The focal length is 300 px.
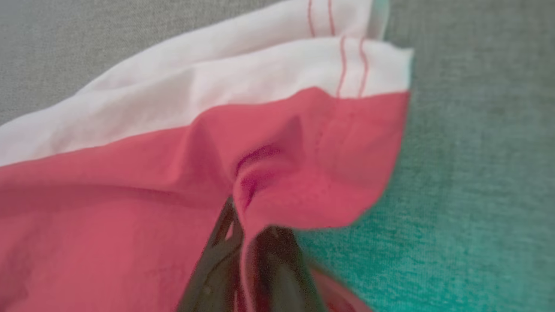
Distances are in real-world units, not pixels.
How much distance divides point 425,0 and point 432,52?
1.6 centimetres

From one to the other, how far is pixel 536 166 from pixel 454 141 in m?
0.019

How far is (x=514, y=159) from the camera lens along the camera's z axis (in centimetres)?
7.7

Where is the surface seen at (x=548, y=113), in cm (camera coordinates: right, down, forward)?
(6.5, -1.0, 7.6)

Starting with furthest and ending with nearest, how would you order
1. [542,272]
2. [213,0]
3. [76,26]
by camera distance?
[76,26]
[213,0]
[542,272]

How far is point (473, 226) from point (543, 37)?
0.050 meters

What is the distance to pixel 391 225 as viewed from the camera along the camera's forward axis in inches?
3.33

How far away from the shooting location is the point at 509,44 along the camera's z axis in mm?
81

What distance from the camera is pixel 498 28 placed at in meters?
0.083

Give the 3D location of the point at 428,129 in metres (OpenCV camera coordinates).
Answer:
(0.041, -0.007, 0.085)

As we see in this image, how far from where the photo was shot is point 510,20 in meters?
0.082

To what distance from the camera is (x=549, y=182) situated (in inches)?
2.93

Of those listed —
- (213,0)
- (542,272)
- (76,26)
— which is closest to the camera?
(542,272)

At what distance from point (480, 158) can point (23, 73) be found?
0.749 feet

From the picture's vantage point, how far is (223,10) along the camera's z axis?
0.377 feet

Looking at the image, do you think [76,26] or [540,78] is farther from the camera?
[76,26]

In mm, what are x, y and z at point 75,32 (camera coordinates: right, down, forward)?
(-107, -66, 150)

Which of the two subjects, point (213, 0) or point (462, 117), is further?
point (213, 0)

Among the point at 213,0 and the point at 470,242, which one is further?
the point at 213,0

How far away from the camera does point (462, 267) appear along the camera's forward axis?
0.255ft

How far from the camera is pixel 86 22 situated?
14.8 cm
